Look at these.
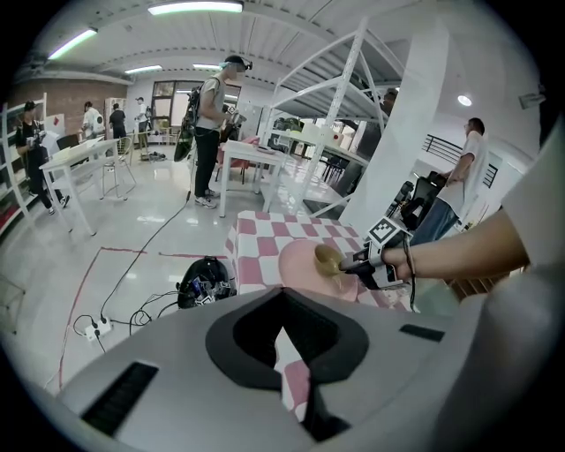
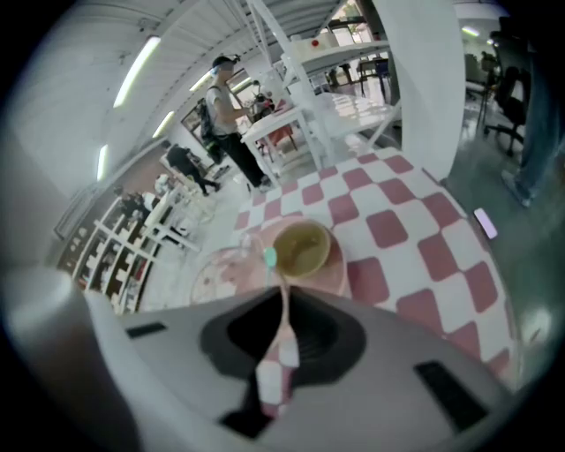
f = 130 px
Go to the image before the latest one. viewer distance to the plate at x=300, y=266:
0.39 meters
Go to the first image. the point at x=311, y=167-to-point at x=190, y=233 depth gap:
0.35 meters
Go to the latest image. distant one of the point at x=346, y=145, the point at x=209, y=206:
the point at x=209, y=206
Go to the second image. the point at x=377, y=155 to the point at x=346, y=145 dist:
1.23 meters
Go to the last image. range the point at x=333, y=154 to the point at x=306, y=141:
1.88 meters
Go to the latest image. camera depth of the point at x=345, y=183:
0.34 meters
